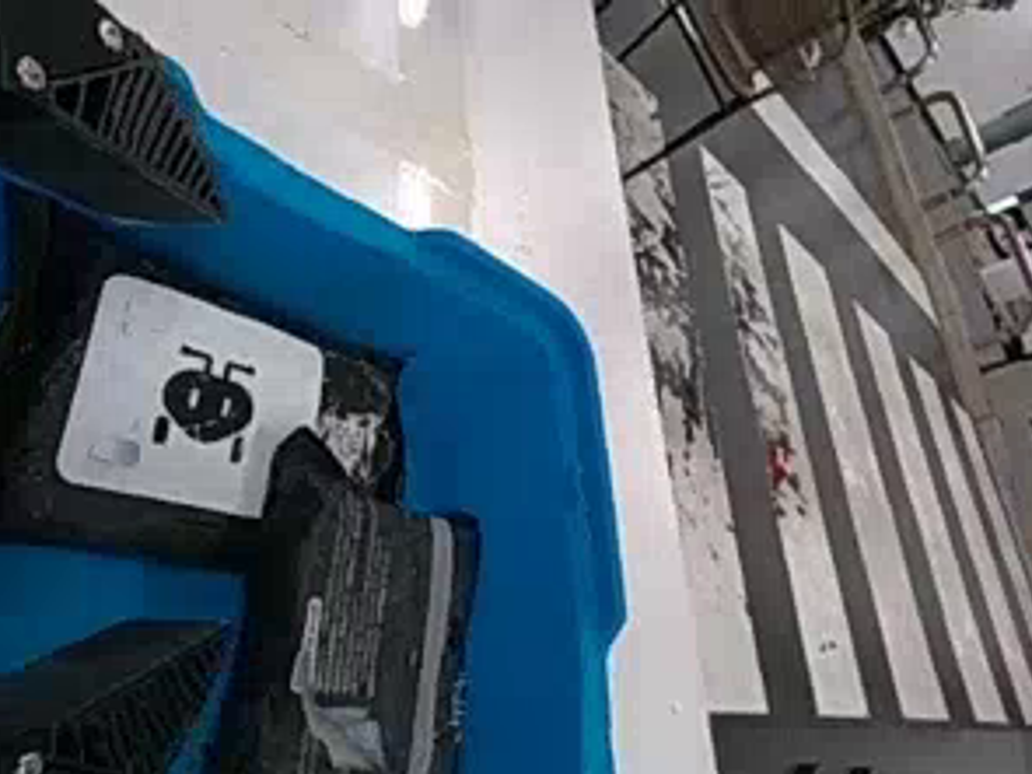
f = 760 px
To reach the black package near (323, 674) in this image, which way should the white label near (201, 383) go vertically? Down
Would you say the white label is narrower than 3.9cm? Yes or no? No
Which horizontal direction must the white label itself travel to be centred in the picture? Right
